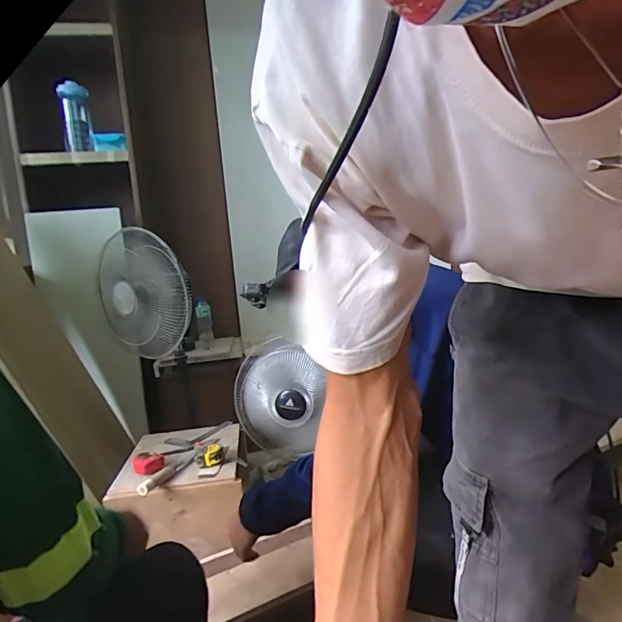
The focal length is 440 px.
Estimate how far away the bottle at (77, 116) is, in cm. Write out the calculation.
Edge pixels: (70, 80), (83, 151)
Physical size ~ 26.4 cm
Apparent size = sqrt((83 - 70)**2 + (151 - 80)**2) = 72 px
Distance = focal length * physical size / apparent size = 440 * 26.4 / 72 = 161.3 cm
